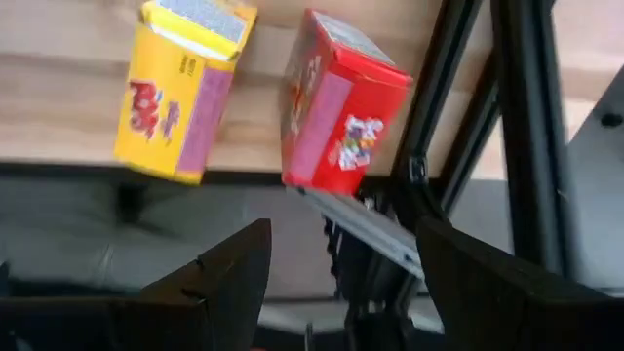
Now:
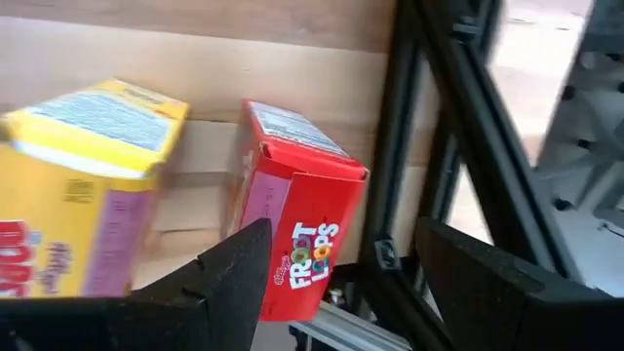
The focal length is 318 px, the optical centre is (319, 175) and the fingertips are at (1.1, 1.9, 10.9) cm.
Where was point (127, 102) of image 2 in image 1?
[214, 3]
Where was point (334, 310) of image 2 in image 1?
[364, 207]
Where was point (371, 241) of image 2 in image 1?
[406, 156]
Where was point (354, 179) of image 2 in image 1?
[402, 86]
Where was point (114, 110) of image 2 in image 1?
[206, 8]
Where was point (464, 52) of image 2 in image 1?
out of view
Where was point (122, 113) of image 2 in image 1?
[211, 11]
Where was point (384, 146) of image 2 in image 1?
[433, 67]
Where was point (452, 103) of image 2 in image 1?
[501, 26]
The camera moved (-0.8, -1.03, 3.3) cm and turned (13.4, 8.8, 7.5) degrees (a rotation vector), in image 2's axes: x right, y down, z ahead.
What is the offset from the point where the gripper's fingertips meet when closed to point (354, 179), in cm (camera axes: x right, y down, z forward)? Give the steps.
Match in image 1: (402, 86)
Lens distortion: small
With the camera's turn undone = (402, 86) rotated by (-13.4, -8.8, -7.5) degrees = (342, 157)
Shift in y = 157 - 179 = -22 px
Pixels from centre = 157 - 175 = -18 px
Depth = (focal length * move down - pixels from centre * move ahead) / shift = (318 * (-1.03) - (-18) * 3.3) / (-22) = (-327.54 - (-59.4)) / (-22) = -268.14 / (-22) = 12.2 cm
Right of the camera = (x - centre x) * depth / focal length = (354 - 319) * 12.2 / 318 = 1.3 cm
Down from the camera = (y - centre y) * depth / focal length = (179 - 175) * 12.2 / 318 = 0.2 cm
From the fingertips = (right, down, depth) - fingertips = (1.3, 0.2, 12.2) - (1.1, 1.9, 10.9) = (0.2, -1.7, 1.3) cm
Would the fingertips close on that exact spot? no
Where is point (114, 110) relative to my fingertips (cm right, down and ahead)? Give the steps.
Match in image 1: (206, 8)
Lens distortion: small
With the camera's turn undone = (206, 8) rotated by (-13.4, -8.8, -7.5) degrees = (144, 104)
Shift in x = 144 - 114 = 30 px
Pixels from centre = 144 - 319 = -175 px
Depth = (focal length * move right - pixels from centre * move ahead) / shift = (318 * (-0.8) - (-175) * 3.3) / 30 = (-254.4 - (-577.5)) / 30 = 323.1 / 30 = 10.8 cm
Right of the camera = (x - centre x) * depth / focal length = (114 - 319) * 10.8 / 318 = -7.0 cm
Down from the camera = (y - centre y) * depth / focal length = (110 - 175) * 10.8 / 318 = -2.2 cm
From the fingertips = (right, down, depth) - fingertips = (-7.0, -2.2, 10.8) - (1.1, 1.9, 10.9) = (-8.1, -4.1, -0.1) cm
Would the fingertips close on that exact spot? no
